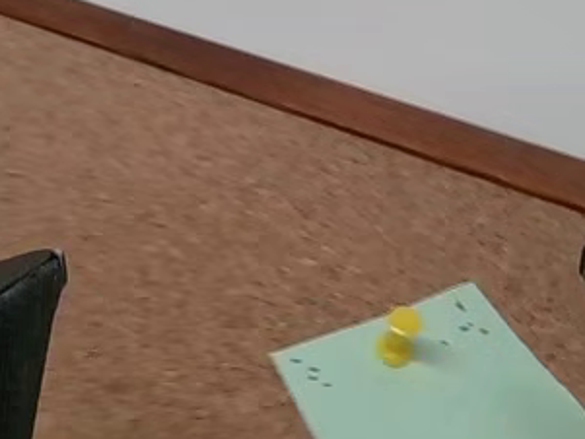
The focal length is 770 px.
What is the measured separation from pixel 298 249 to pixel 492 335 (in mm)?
46

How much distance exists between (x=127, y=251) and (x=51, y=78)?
0.237ft

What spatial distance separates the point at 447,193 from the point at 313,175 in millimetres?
34

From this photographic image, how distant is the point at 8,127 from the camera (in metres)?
0.200

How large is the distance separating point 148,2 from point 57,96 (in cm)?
6.7

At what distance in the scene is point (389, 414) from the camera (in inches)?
5.85

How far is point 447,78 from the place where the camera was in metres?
0.243

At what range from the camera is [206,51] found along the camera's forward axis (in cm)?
22.7

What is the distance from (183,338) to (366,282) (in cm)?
4.3

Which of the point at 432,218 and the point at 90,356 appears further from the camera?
the point at 432,218

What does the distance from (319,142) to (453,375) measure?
0.075 metres

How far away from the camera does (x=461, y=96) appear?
0.779 ft

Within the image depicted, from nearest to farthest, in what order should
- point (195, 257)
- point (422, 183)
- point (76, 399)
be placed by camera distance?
point (76, 399) → point (195, 257) → point (422, 183)

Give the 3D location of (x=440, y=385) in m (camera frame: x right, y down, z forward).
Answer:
(0.029, 0.033, 0.154)

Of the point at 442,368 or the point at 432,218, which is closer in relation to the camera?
the point at 442,368

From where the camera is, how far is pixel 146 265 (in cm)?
17.1

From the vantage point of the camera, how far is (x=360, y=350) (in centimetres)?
15.9

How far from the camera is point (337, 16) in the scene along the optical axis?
265 millimetres

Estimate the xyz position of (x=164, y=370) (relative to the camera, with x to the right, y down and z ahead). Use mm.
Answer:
(-26, 30, 152)

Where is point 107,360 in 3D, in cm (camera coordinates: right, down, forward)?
(-3.7, 2.8, 15.3)

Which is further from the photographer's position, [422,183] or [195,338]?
[422,183]

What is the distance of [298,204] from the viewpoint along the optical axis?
0.187 metres

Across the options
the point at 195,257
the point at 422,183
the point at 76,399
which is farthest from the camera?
the point at 422,183
